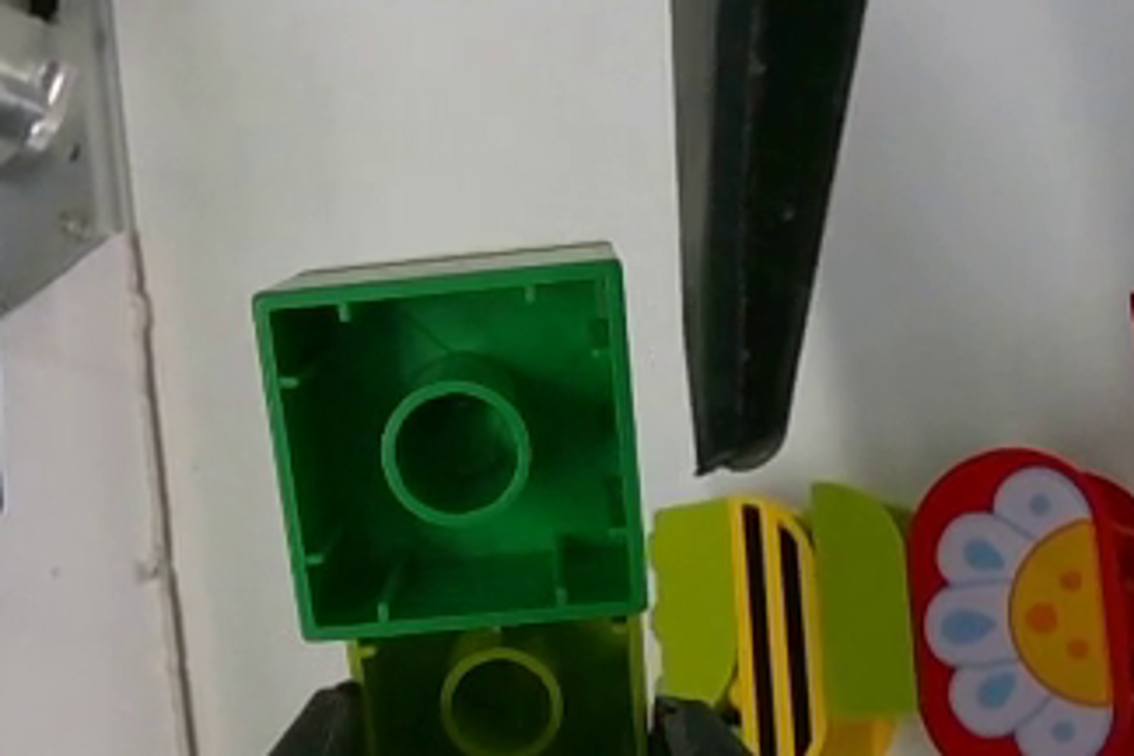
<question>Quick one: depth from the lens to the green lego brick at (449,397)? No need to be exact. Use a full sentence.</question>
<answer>The green lego brick at (449,397) is at a depth of 13 cm.</answer>
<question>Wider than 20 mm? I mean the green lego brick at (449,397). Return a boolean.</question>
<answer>true</answer>
